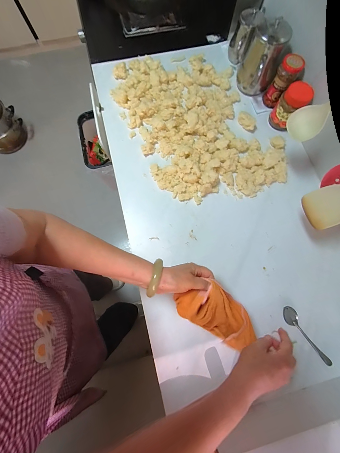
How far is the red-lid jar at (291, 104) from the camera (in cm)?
59.5
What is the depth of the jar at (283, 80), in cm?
60.5
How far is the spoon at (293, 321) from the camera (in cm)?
48.9
